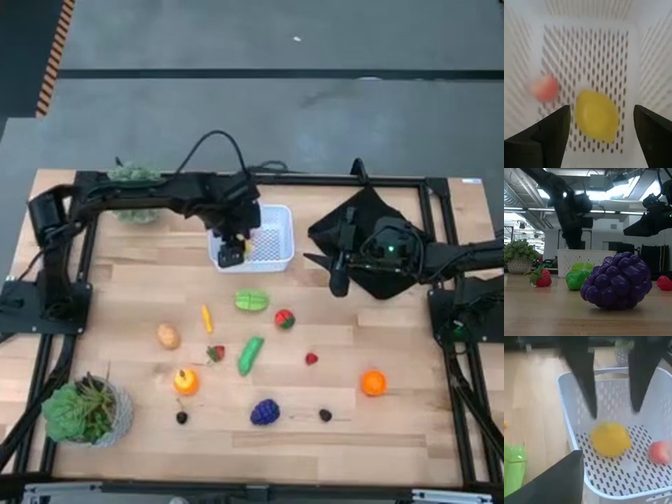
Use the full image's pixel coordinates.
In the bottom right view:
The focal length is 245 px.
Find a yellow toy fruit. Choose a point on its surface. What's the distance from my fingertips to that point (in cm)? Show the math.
Where the fingertips would meet: pixel (629, 468), depth ≈ 10.9 cm
Yellow toy fruit: pixel (610, 439), depth ≈ 29.7 cm
Ahead = object depth - fingertip depth = 29.7 - 10.9 = 18.8 cm
Right of the fingertips ≈ -0.5 cm
Down from the fingertips ≈ -0.3 cm
Distance = √(ahead² + right² + down²) = √(18.8² + (-0.5)² + (-0.3)²) = 18.8 cm
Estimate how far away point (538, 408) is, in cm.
39.2
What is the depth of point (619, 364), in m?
0.520
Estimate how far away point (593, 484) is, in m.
0.281
